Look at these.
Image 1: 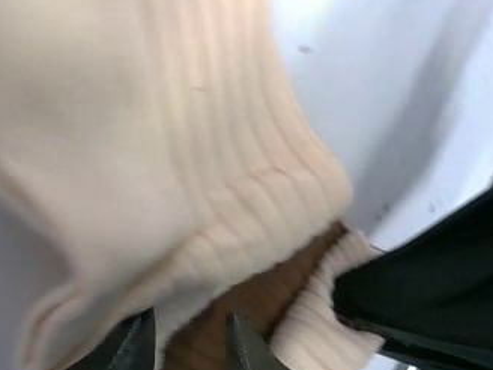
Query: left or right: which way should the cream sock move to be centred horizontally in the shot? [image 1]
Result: right
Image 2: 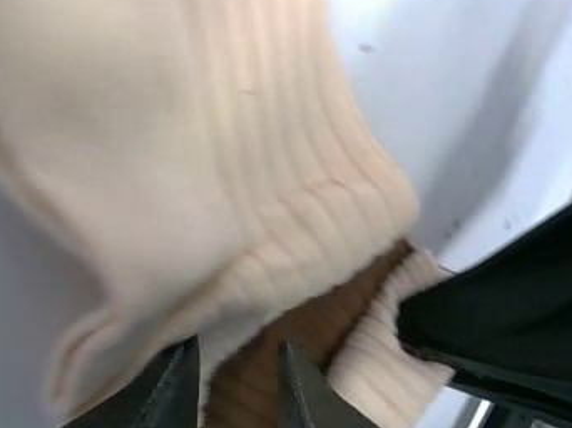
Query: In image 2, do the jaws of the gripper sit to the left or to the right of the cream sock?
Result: right
